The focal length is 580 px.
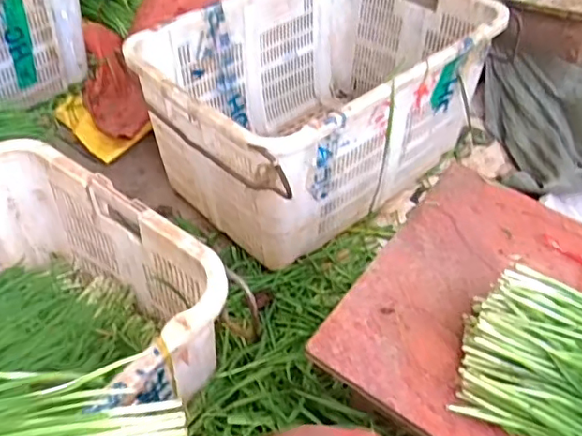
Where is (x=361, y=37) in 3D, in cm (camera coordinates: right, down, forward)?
(18.7, -48.5, 157.6)

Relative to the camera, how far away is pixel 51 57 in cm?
145.4

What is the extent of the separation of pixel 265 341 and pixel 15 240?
44.8 centimetres

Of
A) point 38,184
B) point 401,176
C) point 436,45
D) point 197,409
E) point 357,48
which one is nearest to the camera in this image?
point 197,409

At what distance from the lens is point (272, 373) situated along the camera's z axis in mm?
828

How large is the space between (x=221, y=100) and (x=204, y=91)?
54 mm

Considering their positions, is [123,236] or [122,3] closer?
[123,236]

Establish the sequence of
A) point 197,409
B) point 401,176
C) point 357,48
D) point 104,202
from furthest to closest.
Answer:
point 357,48, point 401,176, point 104,202, point 197,409

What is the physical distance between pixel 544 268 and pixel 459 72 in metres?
0.58

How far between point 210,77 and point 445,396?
95.5cm

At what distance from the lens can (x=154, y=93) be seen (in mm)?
1097

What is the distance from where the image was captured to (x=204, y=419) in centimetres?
73.4

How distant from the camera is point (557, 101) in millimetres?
1491

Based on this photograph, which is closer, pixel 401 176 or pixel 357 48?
pixel 401 176

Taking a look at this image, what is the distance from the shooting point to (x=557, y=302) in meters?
0.58

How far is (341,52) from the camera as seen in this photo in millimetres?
1615

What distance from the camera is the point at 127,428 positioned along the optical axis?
387mm

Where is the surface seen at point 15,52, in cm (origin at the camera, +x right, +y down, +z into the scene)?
(-65.6, -39.4, 135.8)

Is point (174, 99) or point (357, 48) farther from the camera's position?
point (357, 48)

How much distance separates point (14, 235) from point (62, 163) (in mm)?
192

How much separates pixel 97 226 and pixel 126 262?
7.3cm

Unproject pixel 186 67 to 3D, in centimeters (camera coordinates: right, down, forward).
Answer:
(-23.1, -33.0, 126.5)

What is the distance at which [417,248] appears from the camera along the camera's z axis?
2.376 feet
